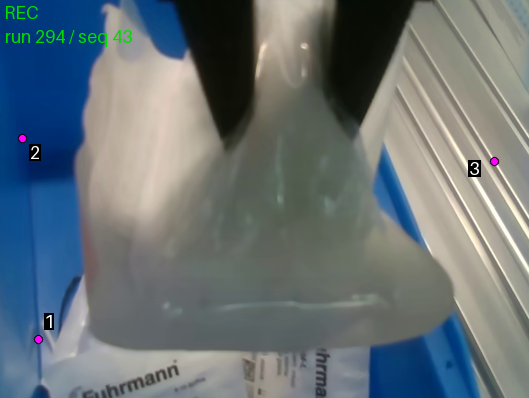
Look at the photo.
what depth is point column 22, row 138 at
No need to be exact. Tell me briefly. Roughly 12 in from the viewpoint.
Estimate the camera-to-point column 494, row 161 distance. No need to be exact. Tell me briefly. It's roughly 15 in from the lens.
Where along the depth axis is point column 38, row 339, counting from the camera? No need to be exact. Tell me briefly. 10 in.
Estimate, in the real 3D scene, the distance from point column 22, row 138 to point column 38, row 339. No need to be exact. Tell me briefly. It's about 4 in.
